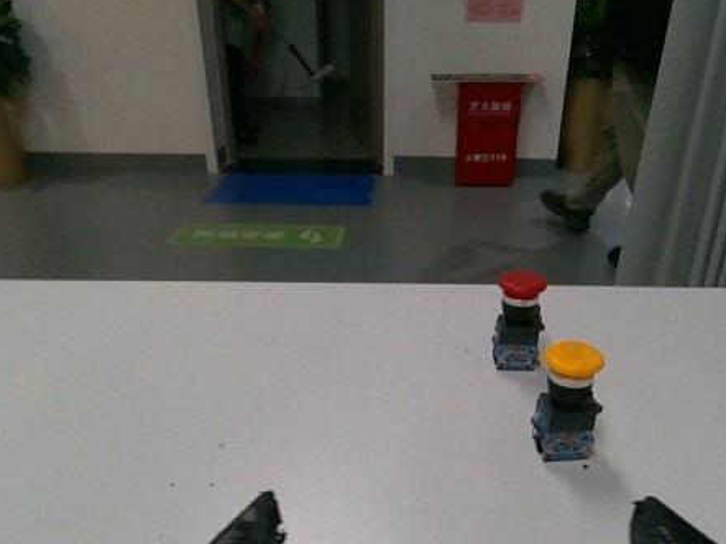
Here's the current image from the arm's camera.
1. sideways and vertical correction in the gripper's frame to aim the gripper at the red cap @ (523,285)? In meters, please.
0.093 m right, 0.128 m down
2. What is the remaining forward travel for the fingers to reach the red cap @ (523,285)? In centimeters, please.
39.7 cm
